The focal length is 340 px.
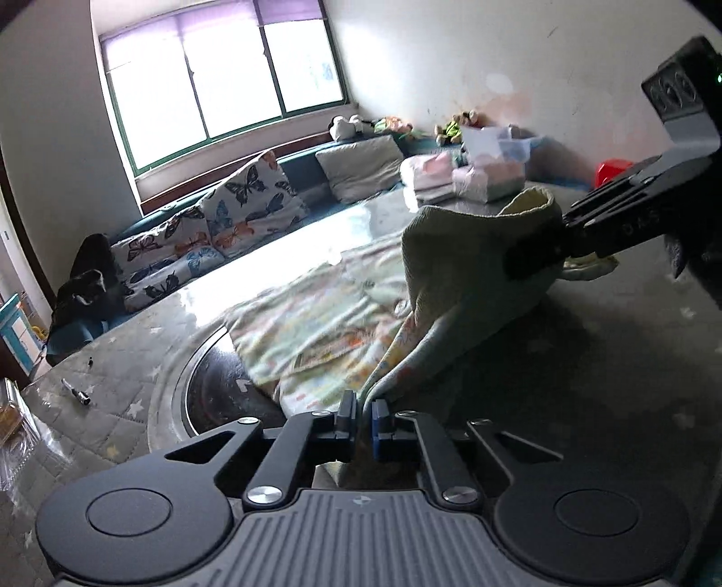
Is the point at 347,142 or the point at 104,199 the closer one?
the point at 104,199

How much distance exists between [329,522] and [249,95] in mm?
3170

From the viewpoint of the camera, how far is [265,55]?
2.223 m

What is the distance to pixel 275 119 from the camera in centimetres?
254.0

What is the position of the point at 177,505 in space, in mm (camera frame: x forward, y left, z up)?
(51, 37, -37)

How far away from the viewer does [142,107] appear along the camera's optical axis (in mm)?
1865

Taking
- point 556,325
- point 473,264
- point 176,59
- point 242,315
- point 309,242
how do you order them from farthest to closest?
1. point 176,59
2. point 309,242
3. point 242,315
4. point 556,325
5. point 473,264

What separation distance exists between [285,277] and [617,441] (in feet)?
1.419

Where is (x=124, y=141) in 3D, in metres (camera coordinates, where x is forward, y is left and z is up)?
(1.895, 1.907, 1.402)

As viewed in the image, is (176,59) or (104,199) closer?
(104,199)

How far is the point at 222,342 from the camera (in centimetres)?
36.6

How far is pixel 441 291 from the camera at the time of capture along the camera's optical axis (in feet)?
0.521

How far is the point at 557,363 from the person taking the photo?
22.9 centimetres

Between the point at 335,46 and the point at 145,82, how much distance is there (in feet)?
5.940

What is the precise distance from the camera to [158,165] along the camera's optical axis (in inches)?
83.49

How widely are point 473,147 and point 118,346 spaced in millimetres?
706

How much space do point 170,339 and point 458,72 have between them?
7.713 feet

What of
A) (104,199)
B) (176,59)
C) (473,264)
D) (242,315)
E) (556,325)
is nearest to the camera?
(473,264)

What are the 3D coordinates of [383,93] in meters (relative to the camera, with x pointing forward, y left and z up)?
(2.424, -0.170, 1.926)

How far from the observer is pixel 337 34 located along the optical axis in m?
2.367

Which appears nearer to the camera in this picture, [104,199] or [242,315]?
[242,315]

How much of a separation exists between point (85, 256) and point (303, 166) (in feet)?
4.766

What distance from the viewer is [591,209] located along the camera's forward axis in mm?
190
